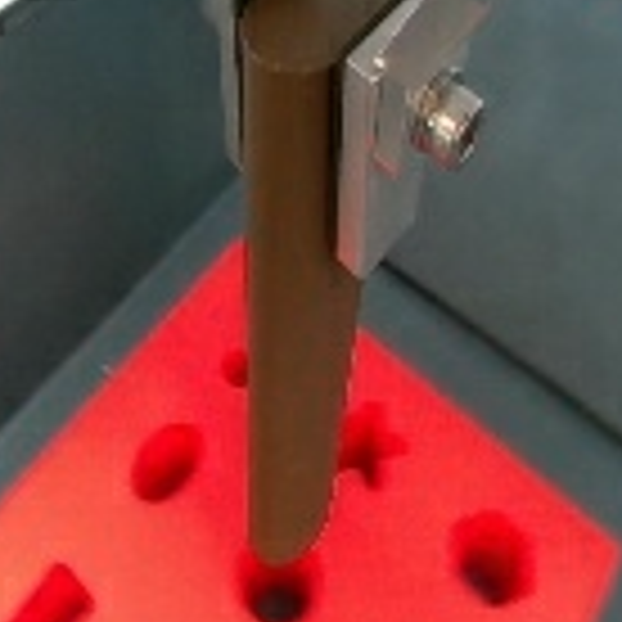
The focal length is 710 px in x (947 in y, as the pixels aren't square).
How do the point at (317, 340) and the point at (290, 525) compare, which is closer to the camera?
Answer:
The point at (317, 340) is closest.
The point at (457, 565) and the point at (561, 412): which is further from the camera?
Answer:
That's the point at (561, 412).
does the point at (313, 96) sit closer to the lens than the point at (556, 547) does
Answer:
Yes
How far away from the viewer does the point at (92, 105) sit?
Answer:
The camera is 390 mm from the point at (92, 105).
